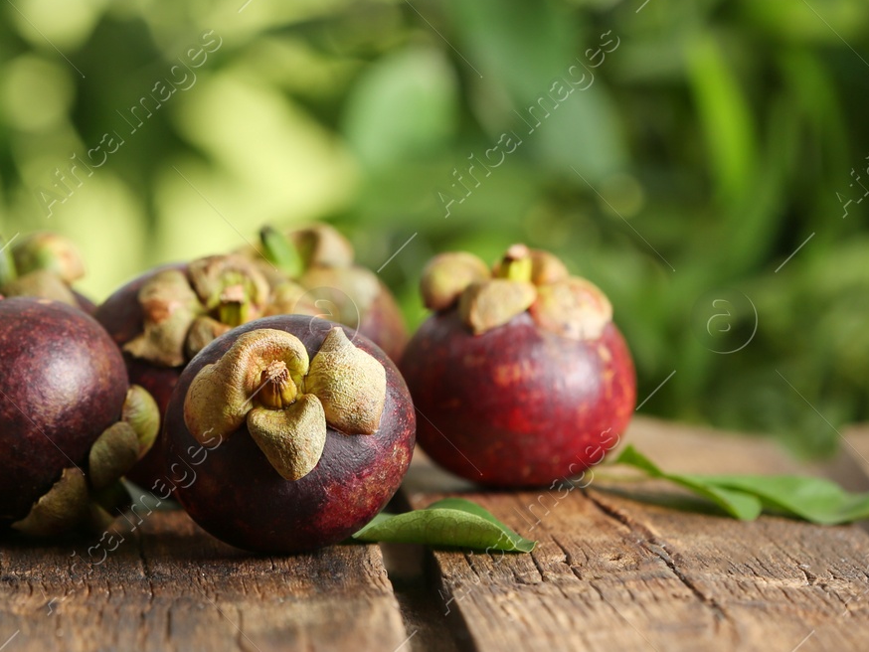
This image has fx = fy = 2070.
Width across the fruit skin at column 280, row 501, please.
Around 2.4 inches, I'd say.

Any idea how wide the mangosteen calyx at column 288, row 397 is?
I'd estimate 2.0 inches.

